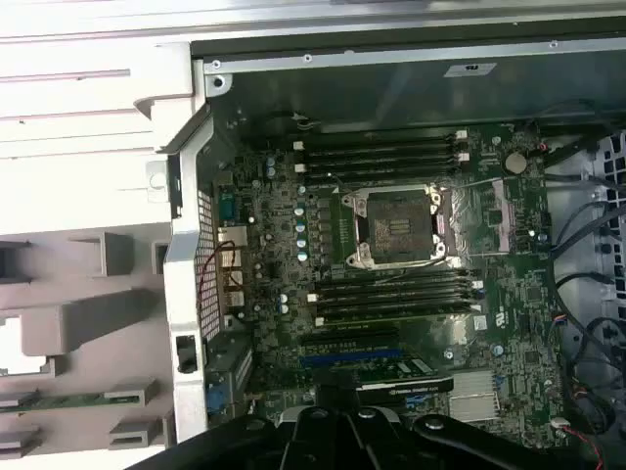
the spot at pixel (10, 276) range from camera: 36.2 cm
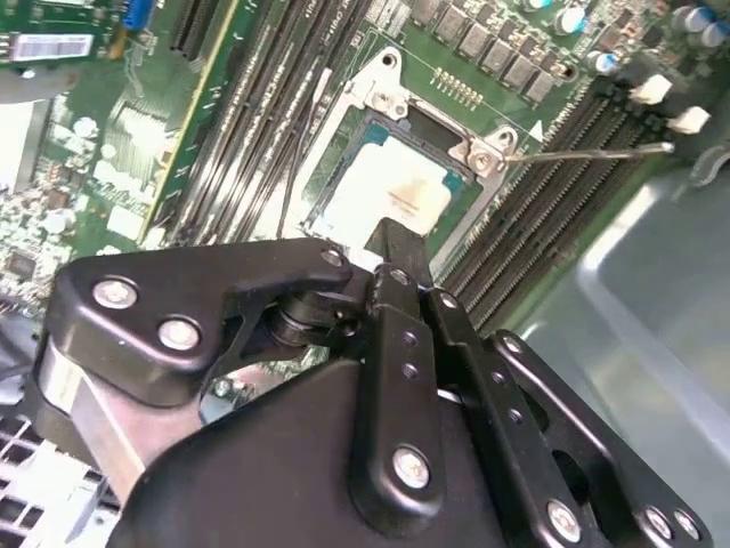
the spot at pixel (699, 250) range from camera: 15.9 cm
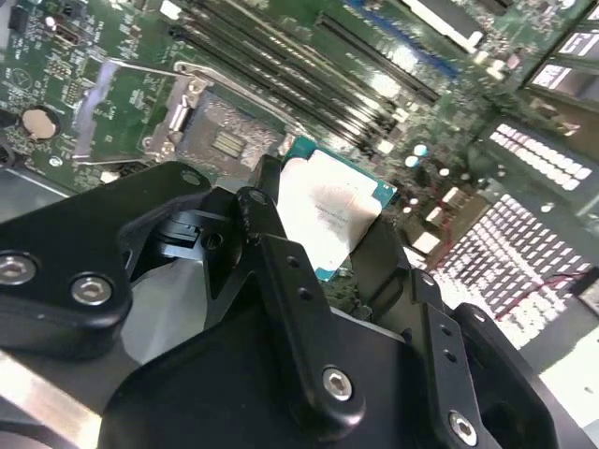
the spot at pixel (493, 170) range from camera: 24.5 cm
